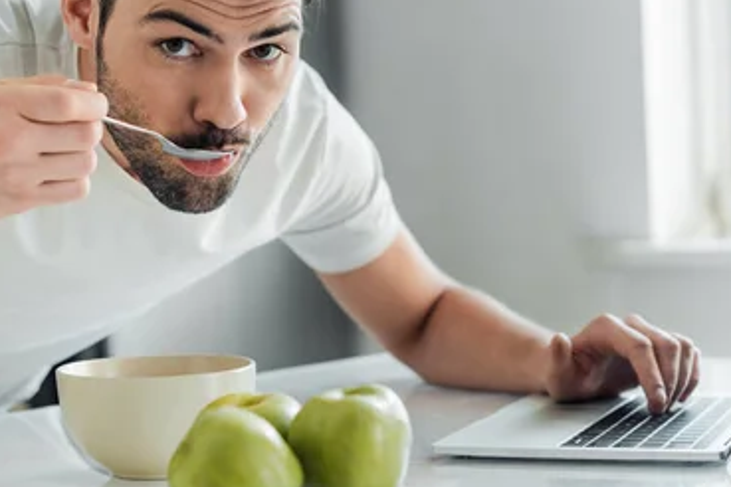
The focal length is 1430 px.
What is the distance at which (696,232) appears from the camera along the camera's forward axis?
7.93 ft

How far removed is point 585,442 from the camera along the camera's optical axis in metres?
1.15

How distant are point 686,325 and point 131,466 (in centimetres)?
142

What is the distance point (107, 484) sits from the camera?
108cm

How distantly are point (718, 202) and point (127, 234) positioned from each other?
4.13ft

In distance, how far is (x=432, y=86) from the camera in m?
2.62

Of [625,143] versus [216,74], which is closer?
[216,74]

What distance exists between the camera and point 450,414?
54.0 inches

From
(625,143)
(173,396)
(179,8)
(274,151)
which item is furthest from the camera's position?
(625,143)

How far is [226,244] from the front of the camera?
1.61 meters

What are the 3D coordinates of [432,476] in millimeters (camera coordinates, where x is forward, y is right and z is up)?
(1074, 50, -173)

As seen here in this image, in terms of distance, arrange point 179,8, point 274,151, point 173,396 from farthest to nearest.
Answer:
point 274,151 → point 179,8 → point 173,396

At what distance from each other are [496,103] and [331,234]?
871mm

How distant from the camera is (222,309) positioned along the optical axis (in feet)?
8.35

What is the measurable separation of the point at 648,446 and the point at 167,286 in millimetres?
687

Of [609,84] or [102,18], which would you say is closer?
[102,18]

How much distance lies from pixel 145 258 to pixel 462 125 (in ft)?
3.75

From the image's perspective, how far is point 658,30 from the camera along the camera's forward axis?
2.35 metres

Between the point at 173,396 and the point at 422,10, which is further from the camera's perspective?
the point at 422,10

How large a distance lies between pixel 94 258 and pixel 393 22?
1.29 meters

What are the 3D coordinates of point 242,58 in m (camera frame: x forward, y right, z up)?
(1.38, -0.12, 0.18)

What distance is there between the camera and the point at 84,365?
113 cm

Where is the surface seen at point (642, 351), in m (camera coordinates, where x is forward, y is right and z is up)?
(1.31, 0.25, -0.10)
